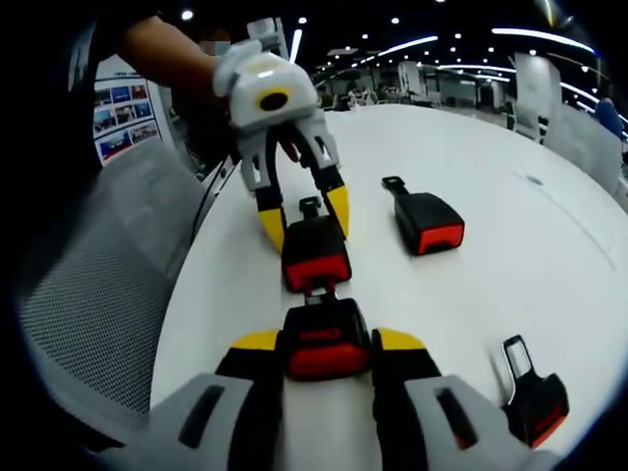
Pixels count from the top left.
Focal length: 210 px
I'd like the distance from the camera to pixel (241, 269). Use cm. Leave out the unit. 19.4
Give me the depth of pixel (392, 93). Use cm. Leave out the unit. 416.4
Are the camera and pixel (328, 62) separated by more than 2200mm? yes
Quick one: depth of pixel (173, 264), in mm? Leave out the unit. 235
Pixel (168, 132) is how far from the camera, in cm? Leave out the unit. 151.4
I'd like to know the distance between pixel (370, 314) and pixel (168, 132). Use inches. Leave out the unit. 96.6
